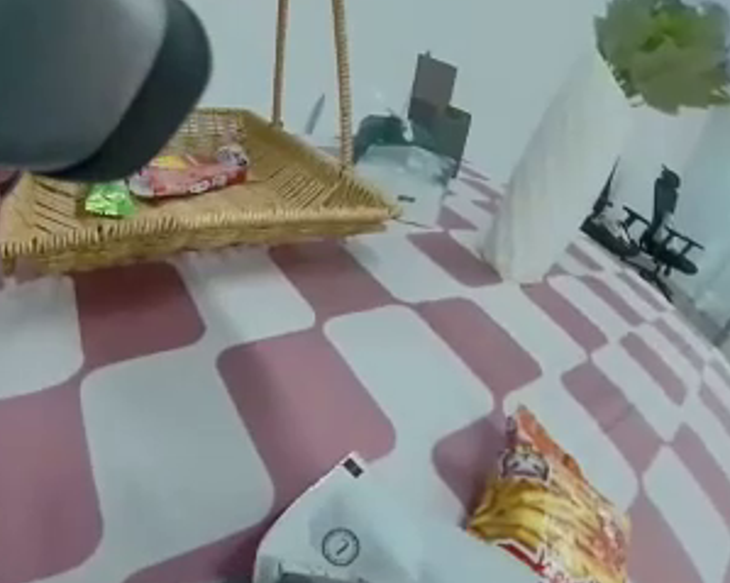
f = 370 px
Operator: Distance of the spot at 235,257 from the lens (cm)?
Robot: 24 cm.
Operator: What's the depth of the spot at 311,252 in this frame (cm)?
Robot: That's 28 cm.
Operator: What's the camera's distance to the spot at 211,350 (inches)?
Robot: About 7 in.
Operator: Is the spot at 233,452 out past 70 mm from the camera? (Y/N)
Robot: Y
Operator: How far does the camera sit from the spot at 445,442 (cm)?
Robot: Depth: 17 cm.
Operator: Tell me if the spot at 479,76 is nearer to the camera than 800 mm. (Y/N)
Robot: N
